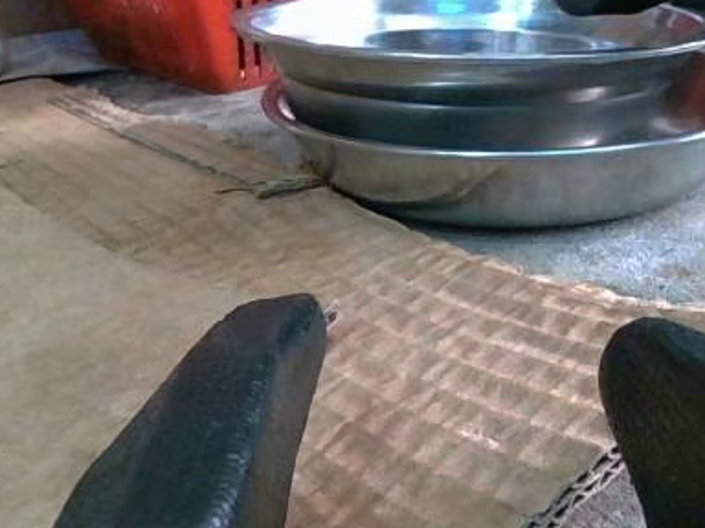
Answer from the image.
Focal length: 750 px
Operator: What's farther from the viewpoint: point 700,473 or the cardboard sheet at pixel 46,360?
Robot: the cardboard sheet at pixel 46,360
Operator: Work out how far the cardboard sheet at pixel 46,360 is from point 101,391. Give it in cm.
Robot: 1.9 cm
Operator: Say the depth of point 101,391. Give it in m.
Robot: 0.141 m
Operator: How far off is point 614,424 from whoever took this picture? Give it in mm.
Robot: 105 mm
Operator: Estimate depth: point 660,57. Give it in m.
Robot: 0.184 m
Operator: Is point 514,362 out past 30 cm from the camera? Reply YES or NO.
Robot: NO
